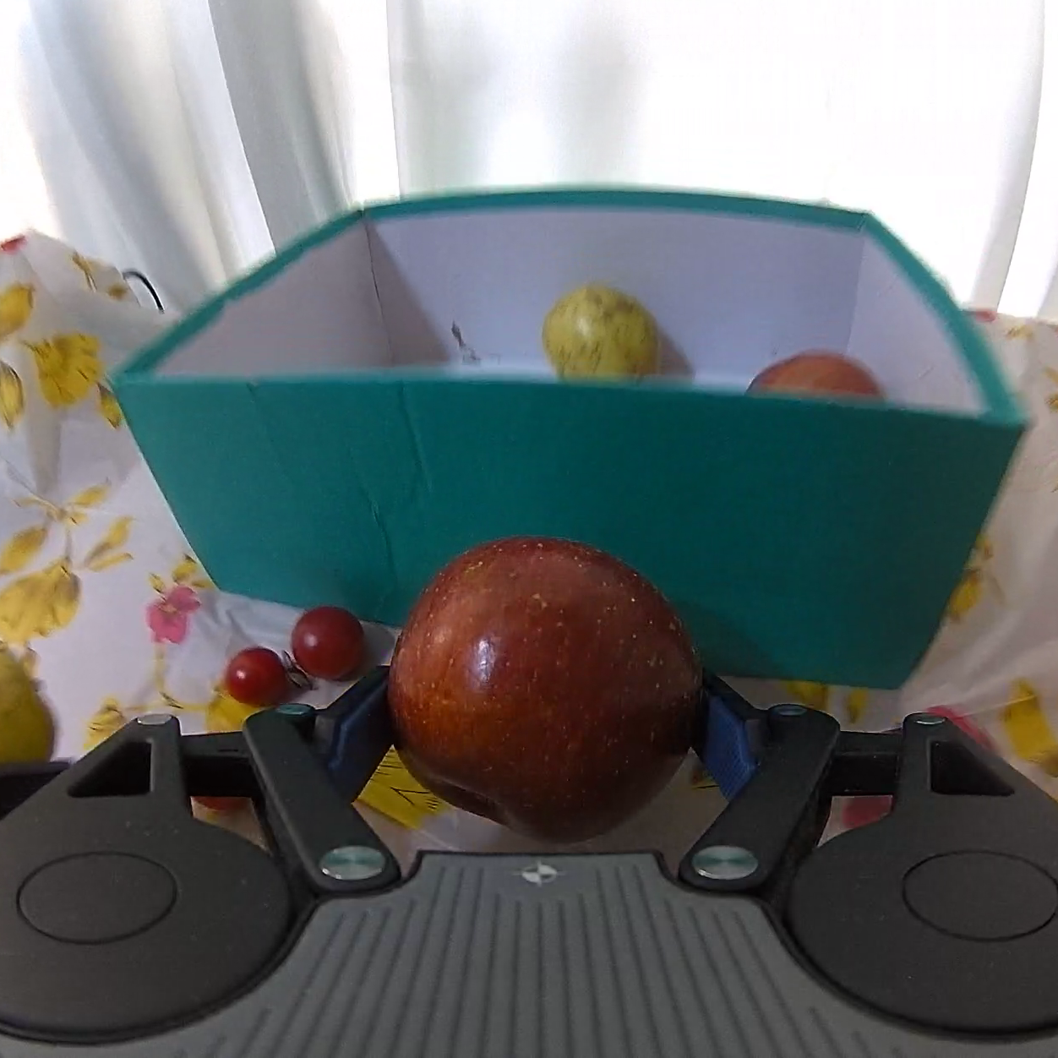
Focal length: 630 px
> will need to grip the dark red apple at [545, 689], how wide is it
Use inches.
About 2.1 in.
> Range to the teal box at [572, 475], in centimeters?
About 16.0 cm.
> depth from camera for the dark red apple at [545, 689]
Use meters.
About 0.093 m.
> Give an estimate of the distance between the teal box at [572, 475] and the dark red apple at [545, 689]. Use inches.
About 3.0 in.
